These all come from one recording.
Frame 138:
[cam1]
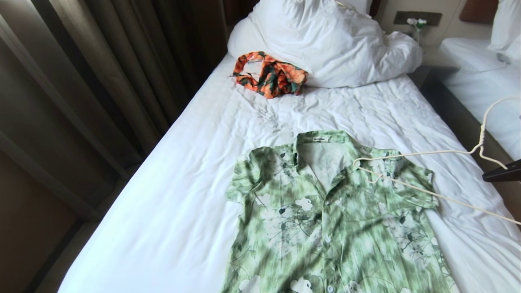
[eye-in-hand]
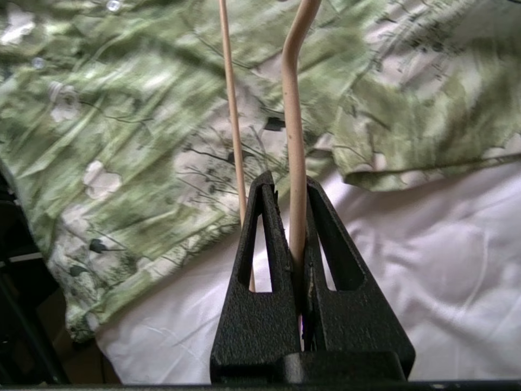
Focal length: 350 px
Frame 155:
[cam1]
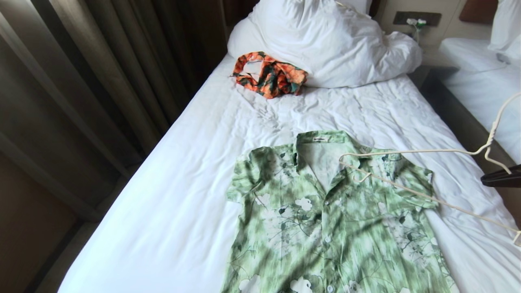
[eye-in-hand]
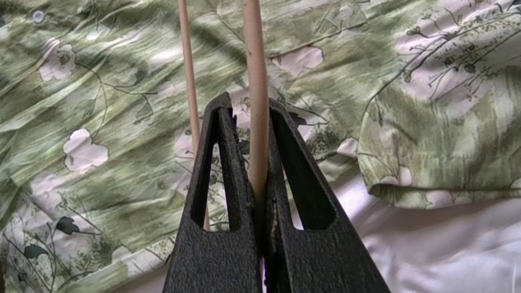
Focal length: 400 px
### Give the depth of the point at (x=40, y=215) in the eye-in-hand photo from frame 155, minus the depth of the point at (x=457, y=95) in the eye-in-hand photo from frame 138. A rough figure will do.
7cm

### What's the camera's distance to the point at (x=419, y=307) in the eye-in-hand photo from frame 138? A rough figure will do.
29cm

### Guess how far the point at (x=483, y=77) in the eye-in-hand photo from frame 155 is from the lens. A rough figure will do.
33cm

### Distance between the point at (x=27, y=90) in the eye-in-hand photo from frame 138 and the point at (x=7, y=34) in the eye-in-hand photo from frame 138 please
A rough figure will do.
7cm

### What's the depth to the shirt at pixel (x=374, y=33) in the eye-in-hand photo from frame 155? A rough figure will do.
36cm

